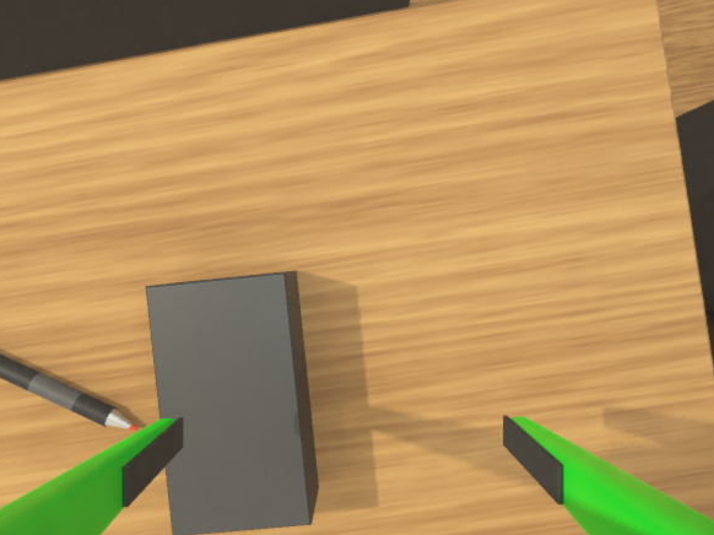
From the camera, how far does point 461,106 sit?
0.778ft

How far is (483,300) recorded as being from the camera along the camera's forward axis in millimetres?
238

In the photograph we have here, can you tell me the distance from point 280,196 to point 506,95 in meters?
0.12

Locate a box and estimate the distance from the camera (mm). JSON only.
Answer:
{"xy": [234, 403], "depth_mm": 204}

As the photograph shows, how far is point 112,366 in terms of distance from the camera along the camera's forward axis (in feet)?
0.79

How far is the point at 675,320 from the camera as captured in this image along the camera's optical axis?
9.34 inches

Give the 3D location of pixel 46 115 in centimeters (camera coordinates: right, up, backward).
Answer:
(-14.8, 7.2, -24.0)

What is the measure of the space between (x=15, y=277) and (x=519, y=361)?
243 mm

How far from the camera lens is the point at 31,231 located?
240mm

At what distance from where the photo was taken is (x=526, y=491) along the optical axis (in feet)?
0.78

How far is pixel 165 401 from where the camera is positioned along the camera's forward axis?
0.671ft

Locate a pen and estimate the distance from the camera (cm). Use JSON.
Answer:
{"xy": [41, 384], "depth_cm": 23.2}

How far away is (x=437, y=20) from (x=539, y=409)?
18.7 cm

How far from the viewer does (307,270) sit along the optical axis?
0.784 ft

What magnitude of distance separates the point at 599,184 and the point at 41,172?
0.26 m

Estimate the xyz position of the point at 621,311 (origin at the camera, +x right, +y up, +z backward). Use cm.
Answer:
(12.3, -2.0, -23.7)
